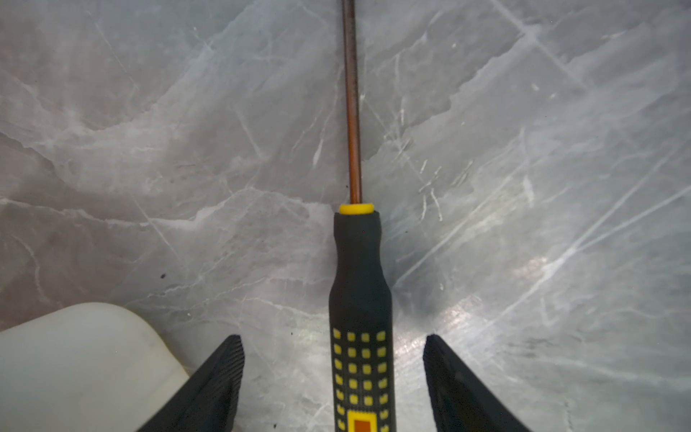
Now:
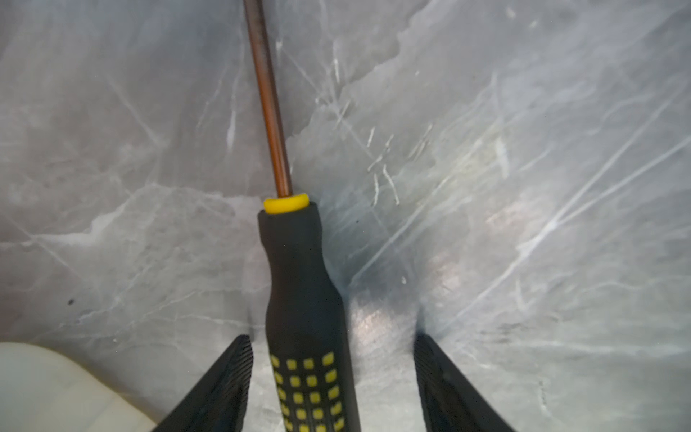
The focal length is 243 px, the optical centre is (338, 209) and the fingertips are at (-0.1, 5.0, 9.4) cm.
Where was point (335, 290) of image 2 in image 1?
[387, 285]
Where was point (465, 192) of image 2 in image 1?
[497, 216]
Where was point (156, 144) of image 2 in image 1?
[260, 158]
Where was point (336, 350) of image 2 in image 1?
[387, 331]
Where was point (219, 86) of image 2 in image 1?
[314, 121]
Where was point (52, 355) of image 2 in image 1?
[137, 320]
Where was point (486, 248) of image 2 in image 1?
[514, 266]
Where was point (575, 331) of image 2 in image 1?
[597, 353]
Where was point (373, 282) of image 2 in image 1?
[415, 285]
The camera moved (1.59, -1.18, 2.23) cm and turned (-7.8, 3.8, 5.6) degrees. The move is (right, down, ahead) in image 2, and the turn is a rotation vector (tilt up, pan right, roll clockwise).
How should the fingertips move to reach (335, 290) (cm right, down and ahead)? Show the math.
Match in image 1: (387, 285)
Lens distortion: small
Without the rotation = (387, 285) rotated by (7.8, -3.8, -5.6) degrees = (374, 245)
Shift in y = 245 − 290 = -45 px
Pixels from centre = 245 − 209 = 36 px
Depth = (focal length × move down − pixels from centre × move ahead) ÷ shift = (243 × (-1.18) − 36 × 2.23) ÷ (-45) = (-286.74 − 80.28) ÷ (-45) = -367.02 ÷ (-45) = 8.2 cm
Right of the camera ≈ -0.1 cm
Down from the camera ≈ 2.5 cm
From the fingertips = (right, down, depth) − fingertips = (-0.1, 2.5, 8.2) − (-0.1, 5.0, 9.4) = (0.0, -2.5, -1.2) cm
Between the fingers? no
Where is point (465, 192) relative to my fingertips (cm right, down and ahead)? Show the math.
Match in image 1: (497, 216)
Lens distortion: small, but non-square pixels can throw off triangulation
Depth ≈ 7.8 cm
Right of the camera = (x − centre x) × depth ÷ focal length = (465 − 338) × 7.8 ÷ 243 = 4.1 cm
Down from the camera = (y − centre y) × depth ÷ focal length = (192 − 209) × 7.8 ÷ 243 = -0.5 cm
From the fingertips = (right, down, depth) − fingertips = (4.1, -0.5, 7.8) − (-0.1, 5.0, 9.4) = (4.2, -5.5, -1.6) cm
Between the fingers? no
